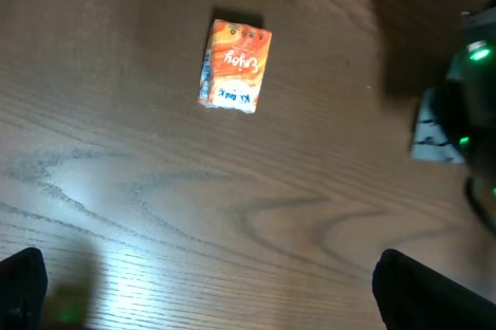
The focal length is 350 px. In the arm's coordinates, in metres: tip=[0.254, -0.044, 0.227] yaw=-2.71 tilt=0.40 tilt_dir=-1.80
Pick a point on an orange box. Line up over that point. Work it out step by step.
Orange box: pixel (238, 47)
Where the gripper would land: (144, 146)
Offset right in the image ≈ 0.079 m
Offset up in the image ≈ 0.090 m
Image right, in the arm's axes = (cos(yaw), sin(yaw)) = (cos(-2.71), sin(-2.71)) = (-0.908, -0.418)
Image up, in the arm's axes = (-sin(yaw), cos(yaw)) = (0.418, -0.908)
Move = offset right × image right + offset up × image up = 0.079 × (-0.908, -0.418) + 0.090 × (0.418, -0.908) = (-0.034, -0.115) m
New position = tip + move = (0.254, -0.044) + (-0.034, -0.115) = (0.220, -0.159) m
Length of the move = √((-0.034)² + (-0.115)²) = 0.120 m
Lined up to begin with (within 0.02 m)? 0.120 ≥ 0.02, so no
